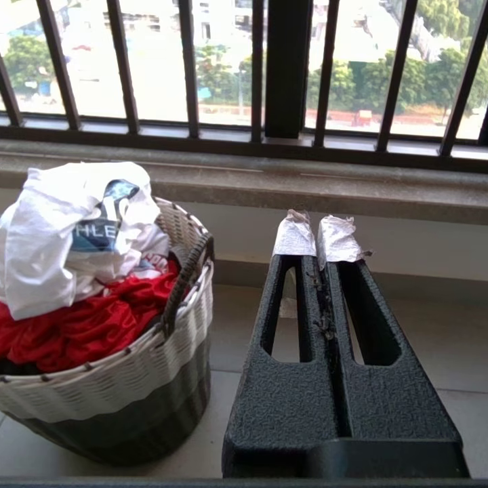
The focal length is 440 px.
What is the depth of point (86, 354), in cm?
47.6
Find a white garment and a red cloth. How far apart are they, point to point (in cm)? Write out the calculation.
White garment: pixel (77, 236), depth ≈ 49.7 cm
Red cloth: pixel (59, 339), depth ≈ 48.6 cm
Offset in the image plane ≈ 11.6 cm
Depth offset = 49.7 − 48.6 = 1.1 cm
Straight-line distance = √(offset in the image plane² + depth offset²) = √(11.6² + 1.1²) = 11.7 cm
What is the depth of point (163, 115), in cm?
93.5
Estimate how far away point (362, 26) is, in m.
0.79
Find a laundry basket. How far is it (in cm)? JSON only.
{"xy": [116, 409], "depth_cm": 54.8}
